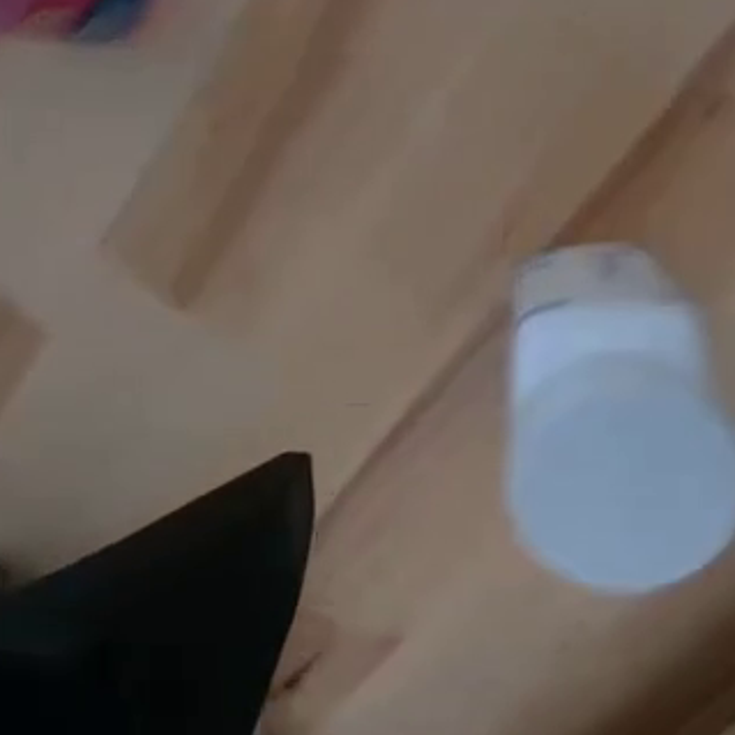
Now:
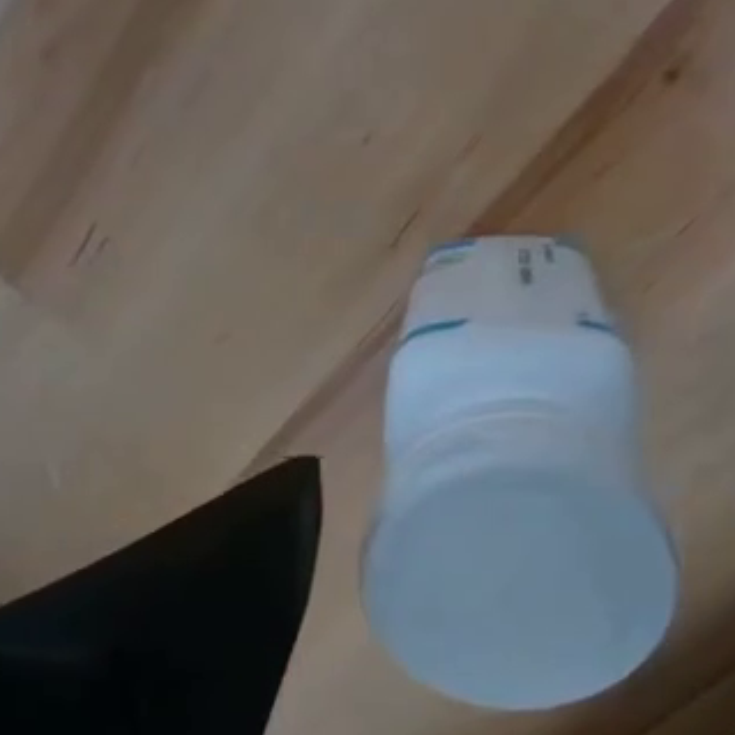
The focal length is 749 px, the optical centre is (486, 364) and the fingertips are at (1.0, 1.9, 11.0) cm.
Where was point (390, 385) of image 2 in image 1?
[513, 354]
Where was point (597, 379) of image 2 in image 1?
[673, 338]
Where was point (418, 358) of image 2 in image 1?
[536, 330]
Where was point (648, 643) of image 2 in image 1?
[721, 532]
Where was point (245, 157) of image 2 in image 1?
[368, 199]
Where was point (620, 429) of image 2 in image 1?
[693, 374]
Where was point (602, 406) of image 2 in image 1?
[678, 357]
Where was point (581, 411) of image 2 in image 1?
[662, 360]
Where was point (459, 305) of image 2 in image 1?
[560, 291]
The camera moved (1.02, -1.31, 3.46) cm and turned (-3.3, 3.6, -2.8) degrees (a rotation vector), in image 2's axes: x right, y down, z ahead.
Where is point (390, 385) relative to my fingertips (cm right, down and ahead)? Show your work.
In image 1: (513, 354)
Lens distortion: small
Without the rotation = (513, 354) rotated by (3.3, -3.6, 2.8) degrees = (467, 311)
Parallax in x = 467 - 390 = 77 px
Pixels from centre = 467 - 486 = -19 px
Depth = (focal length × move right - pixels from centre × move ahead) / parallax = (749 × 1.02 - (-19) × 3.46) / 77 = (763.98 - (-65.74)) / 77 = 829.72 / 77 = 10.8 cm
Right of the camera = (x - centre x) × depth / focal length = (390 - 486) × 10.8 / 749 = -1.4 cm
Down from the camera = (y - centre y) × depth / focal length = (385 - 364) × 10.8 / 749 = 0.3 cm
From the fingertips = (right, down, depth) - fingertips = (-1.4, 0.3, 10.8) - (1.0, 1.9, 11.0) = (-2.4, -1.6, -0.2) cm
Would the fingertips close on that exact spot? maybe
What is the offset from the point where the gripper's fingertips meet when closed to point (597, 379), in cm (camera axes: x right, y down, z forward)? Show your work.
In image 1: (673, 338)
Lens distortion: small
Without the rotation = (673, 338) rotated by (3.3, -3.6, 2.8) degrees = (626, 303)
Parallax in y = 303 - 379 = -76 px
Pixels from centre = 303 - 364 = -61 px
Depth = (focal length × move down - pixels from centre × move ahead) / parallax = (749 × (-1.31) - (-61) × 3.46) / (-76) = (-981.19 - (-211.06)) / (-76) = -770.13 / (-76) = 10.1 cm
Right of the camera = (x - centre x) × depth / focal length = (597 - 486) × 10.1 / 749 = 1.5 cm
Down from the camera = (y - centre y) × depth / focal length = (379 - 364) × 10.1 / 749 = 0.2 cm
From the fingertips = (right, down, depth) - fingertips = (1.5, 0.2, 10.1) - (1.0, 1.9, 11.0) = (0.5, -1.7, -0.9) cm
Would the fingertips close on that exact spot? no
